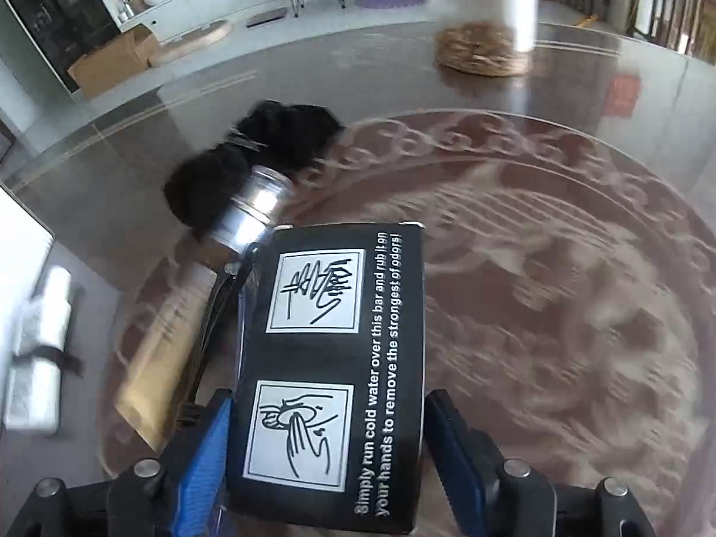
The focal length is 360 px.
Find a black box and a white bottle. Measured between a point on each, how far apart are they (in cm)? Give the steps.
Black box: at (327, 418), depth ≈ 9.6 cm
White bottle: at (33, 392), depth ≈ 14.8 cm
Gap in the image plane ≈ 16.5 cm
Depth gap = 14.8 − 9.6 = 5.2 cm
Straight-line distance = √(gap in the image plane² + depth gap²) = √(16.5² + 5.2²) = 17.3 cm
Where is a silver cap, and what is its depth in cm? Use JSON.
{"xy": [252, 214], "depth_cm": 15.6}
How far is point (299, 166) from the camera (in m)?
0.19
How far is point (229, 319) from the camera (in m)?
0.15
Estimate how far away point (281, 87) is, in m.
0.25
